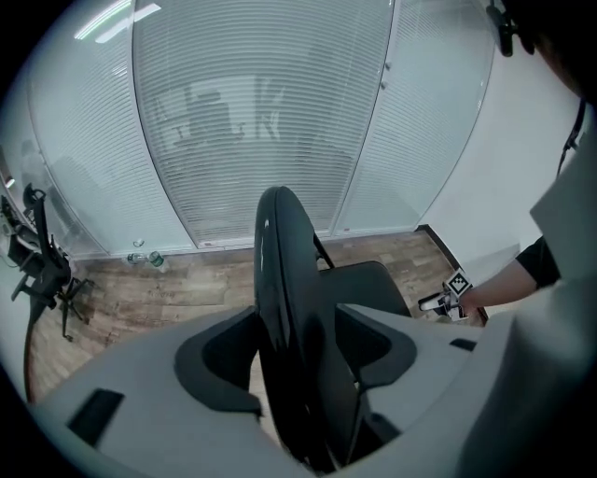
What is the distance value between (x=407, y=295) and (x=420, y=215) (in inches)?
36.78

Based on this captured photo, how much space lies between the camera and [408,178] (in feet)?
2.900

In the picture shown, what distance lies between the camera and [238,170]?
2.205 ft

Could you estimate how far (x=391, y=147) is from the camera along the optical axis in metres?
0.688

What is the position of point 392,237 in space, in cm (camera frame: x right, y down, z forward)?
(102.7, -2.5, 137.6)

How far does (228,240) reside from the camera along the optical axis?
1049 mm

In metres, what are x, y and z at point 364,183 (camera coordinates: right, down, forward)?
(0.453, -0.387, 0.878)

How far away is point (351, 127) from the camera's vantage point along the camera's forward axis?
596 mm

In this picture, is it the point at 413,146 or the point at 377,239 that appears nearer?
the point at 413,146

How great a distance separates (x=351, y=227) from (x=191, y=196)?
122.7cm

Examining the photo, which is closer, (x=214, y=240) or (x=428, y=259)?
(x=214, y=240)

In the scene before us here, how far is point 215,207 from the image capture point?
805 millimetres

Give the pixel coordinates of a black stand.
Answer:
(42,276)

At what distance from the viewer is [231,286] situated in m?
0.893

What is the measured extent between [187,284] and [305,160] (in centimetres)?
113.5

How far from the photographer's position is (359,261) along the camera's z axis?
110.6 cm

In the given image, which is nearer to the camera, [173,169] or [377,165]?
[173,169]

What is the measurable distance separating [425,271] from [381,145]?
1273 mm
